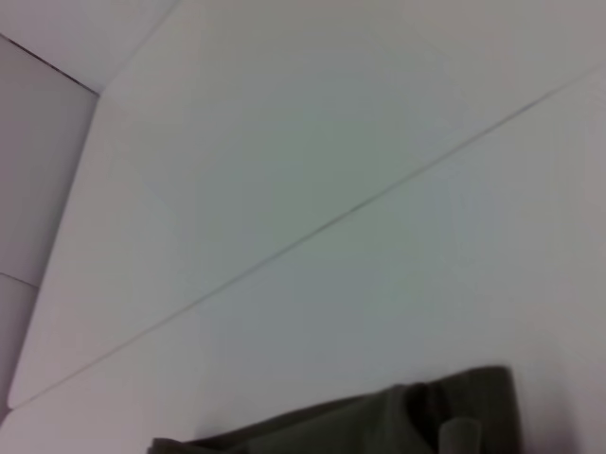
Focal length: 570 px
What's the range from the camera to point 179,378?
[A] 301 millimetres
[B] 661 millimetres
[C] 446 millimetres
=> C
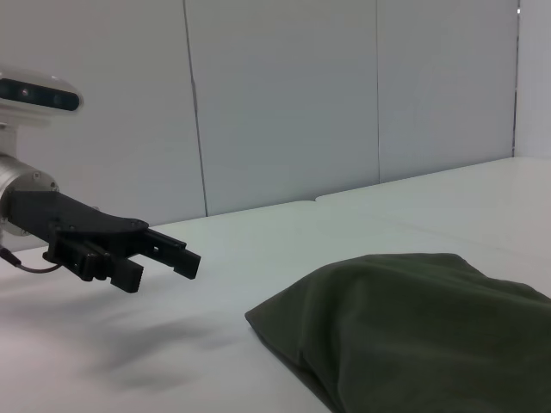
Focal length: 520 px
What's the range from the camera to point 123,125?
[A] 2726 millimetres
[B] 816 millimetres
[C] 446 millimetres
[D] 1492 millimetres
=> B
